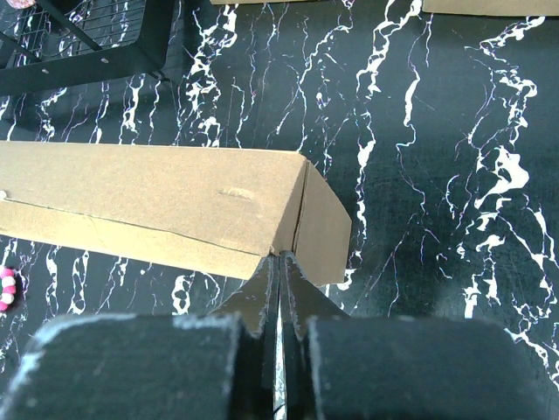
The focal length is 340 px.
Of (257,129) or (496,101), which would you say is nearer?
(496,101)

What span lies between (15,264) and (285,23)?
499 mm

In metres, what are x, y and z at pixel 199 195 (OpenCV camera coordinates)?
(-0.037, -0.008, 0.152)

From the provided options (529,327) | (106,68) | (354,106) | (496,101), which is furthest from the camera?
(106,68)

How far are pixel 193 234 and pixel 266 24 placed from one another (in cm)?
36.1

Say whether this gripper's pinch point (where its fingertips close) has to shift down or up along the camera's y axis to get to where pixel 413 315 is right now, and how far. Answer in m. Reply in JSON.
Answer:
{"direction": "down", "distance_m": 0.070}

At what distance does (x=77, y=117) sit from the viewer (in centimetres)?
49.9

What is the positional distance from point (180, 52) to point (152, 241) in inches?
14.96

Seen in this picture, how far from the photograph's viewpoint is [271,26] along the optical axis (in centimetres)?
40.7

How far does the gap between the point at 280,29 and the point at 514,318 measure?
37.9 cm

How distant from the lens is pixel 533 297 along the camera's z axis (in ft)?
0.887

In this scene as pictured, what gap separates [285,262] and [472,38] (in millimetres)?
324

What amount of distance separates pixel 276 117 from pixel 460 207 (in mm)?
210

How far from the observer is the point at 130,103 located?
466 mm

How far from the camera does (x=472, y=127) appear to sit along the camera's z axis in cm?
30.9

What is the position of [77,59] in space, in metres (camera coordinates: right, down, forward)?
(-0.252, -0.188, 0.414)

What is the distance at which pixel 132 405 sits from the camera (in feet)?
0.096

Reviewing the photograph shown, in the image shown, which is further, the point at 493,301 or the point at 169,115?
the point at 169,115

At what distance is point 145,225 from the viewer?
0.143 metres

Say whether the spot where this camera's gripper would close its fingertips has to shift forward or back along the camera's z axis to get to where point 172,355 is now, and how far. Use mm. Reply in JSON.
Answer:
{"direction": "back", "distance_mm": 116}

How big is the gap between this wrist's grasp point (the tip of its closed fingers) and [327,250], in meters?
0.076

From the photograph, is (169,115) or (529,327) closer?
(529,327)

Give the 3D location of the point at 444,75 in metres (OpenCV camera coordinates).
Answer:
(0.155, -0.133, 0.326)

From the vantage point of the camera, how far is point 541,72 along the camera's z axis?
0.297 meters

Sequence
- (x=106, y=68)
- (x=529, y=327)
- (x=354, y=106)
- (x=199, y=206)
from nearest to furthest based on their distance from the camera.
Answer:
(x=199, y=206)
(x=529, y=327)
(x=354, y=106)
(x=106, y=68)

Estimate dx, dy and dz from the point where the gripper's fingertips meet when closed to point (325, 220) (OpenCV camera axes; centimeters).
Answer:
(2.7, -1.5, 5.2)

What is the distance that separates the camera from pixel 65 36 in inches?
21.34
